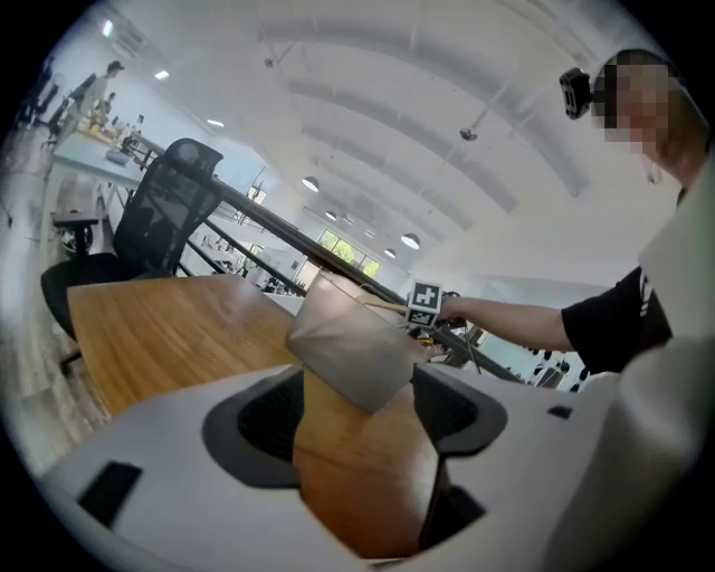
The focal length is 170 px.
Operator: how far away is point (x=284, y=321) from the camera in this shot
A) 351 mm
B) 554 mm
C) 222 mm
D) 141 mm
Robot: B
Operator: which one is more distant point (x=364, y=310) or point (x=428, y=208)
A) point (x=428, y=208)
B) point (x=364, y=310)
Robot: A
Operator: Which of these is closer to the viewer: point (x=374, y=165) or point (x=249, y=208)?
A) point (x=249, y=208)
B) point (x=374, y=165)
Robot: A
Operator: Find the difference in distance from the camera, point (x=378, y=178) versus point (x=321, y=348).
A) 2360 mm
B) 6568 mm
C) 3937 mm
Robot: C
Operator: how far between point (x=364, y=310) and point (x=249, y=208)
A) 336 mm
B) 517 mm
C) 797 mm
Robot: C
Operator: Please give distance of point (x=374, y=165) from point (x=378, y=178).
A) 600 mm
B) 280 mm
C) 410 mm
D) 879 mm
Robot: C
